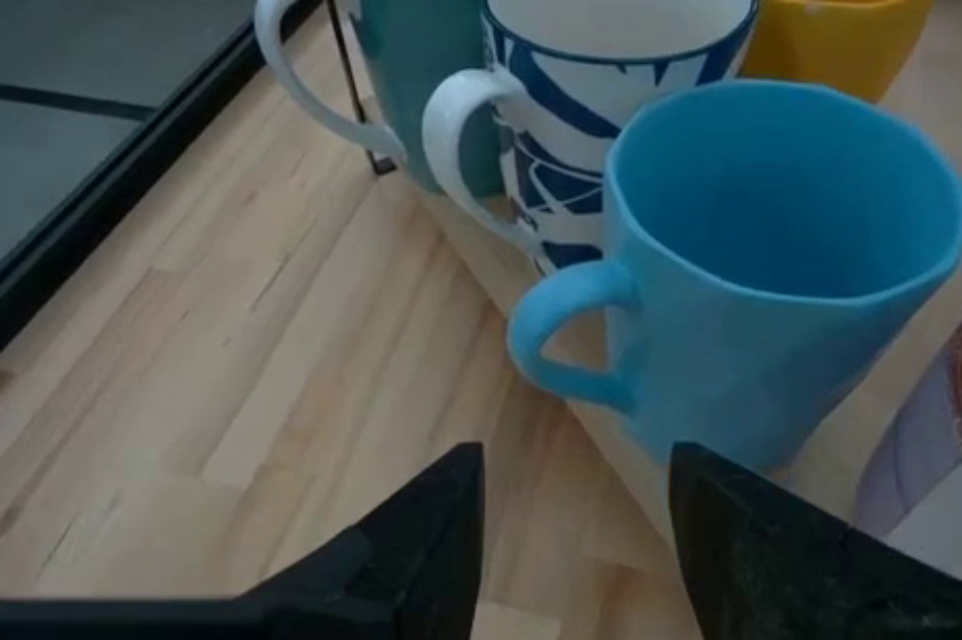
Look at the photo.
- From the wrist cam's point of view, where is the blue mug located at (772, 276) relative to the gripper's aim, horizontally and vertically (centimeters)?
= right by 7.0 / up by 0.7
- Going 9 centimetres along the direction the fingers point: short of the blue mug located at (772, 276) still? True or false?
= True.
